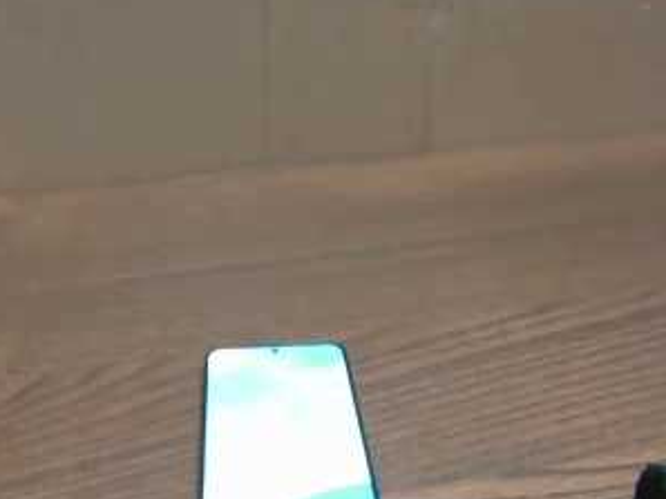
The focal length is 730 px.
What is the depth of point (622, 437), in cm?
34.1
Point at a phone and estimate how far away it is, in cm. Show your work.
Location: (291, 477)
Edge pixels: (199, 486), (373, 479)
Size in pixels = √((373 - 199)² + (486 - 479)²) = 174 px
True size ≈ 7.5 cm
Distance = focal length · true size / size in pixels = 730 · 7.5 / 174 = 31.5 cm
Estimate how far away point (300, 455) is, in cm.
32.7
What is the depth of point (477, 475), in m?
0.324
